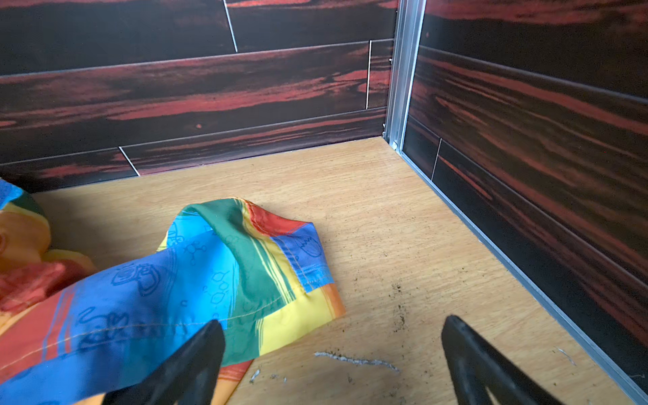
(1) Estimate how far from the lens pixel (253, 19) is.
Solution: Roughly 333 millimetres
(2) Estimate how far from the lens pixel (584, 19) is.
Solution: Roughly 184 millimetres
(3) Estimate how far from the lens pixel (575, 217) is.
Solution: Roughly 210 millimetres
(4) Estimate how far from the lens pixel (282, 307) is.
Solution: Roughly 172 millimetres
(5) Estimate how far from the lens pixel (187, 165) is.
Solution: Roughly 429 millimetres
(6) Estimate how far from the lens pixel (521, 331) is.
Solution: Roughly 184 millimetres
